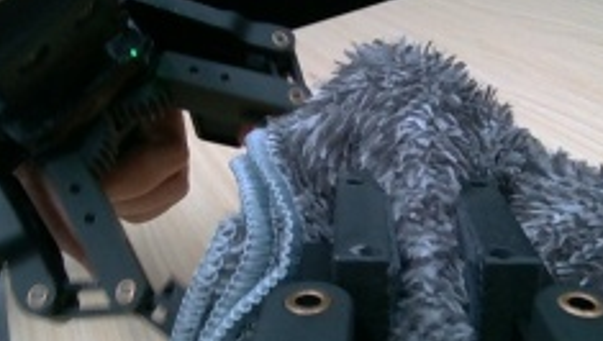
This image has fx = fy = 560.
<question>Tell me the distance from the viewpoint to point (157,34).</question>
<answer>18.8 centimetres</answer>
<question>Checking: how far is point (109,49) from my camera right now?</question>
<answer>17.0 centimetres</answer>
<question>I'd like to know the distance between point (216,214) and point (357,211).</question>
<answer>27.8 centimetres</answer>
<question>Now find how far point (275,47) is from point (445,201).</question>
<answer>11.1 centimetres</answer>
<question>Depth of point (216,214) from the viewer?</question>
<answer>35.5 centimetres</answer>
